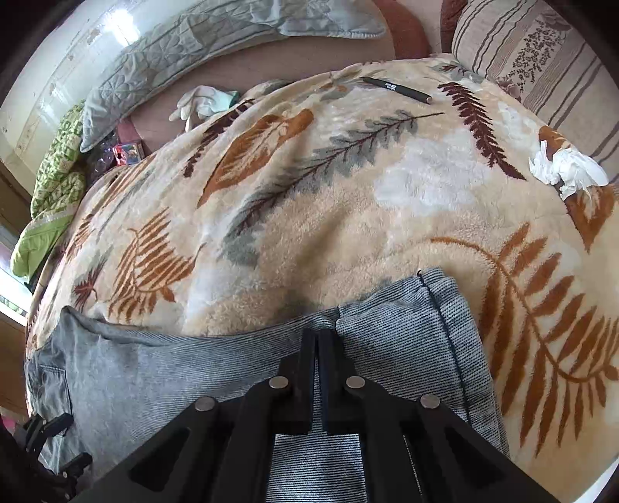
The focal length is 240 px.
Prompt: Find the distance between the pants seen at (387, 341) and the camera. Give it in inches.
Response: ~4.2 inches.

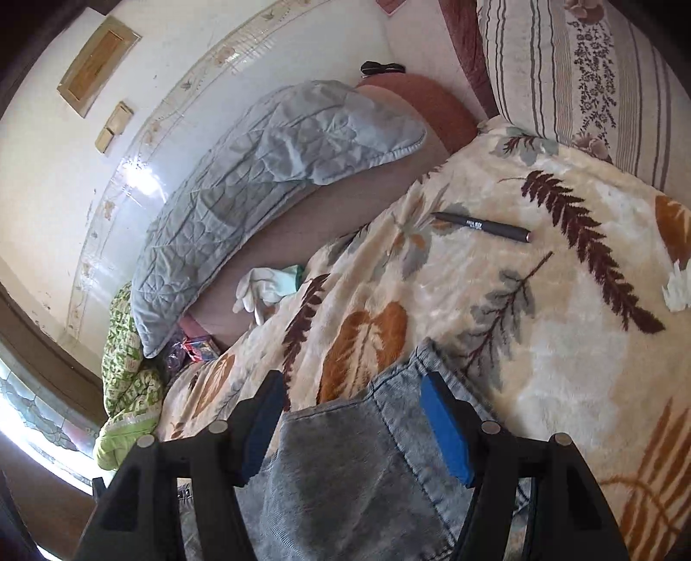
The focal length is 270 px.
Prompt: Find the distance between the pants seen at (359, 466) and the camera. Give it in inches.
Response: ~6.7 inches.

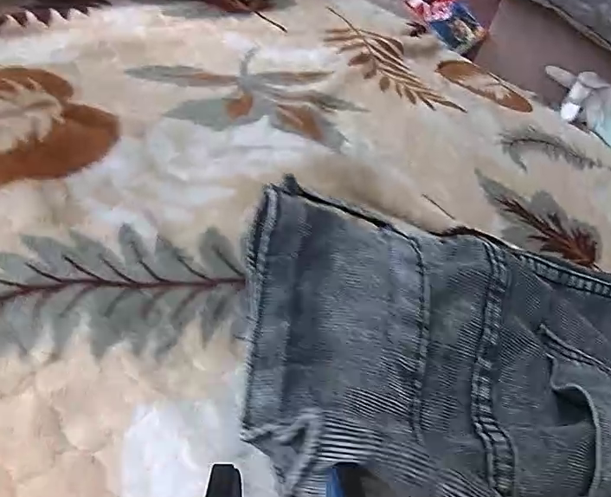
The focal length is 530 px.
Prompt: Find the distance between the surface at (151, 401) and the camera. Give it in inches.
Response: ~7.2 inches.

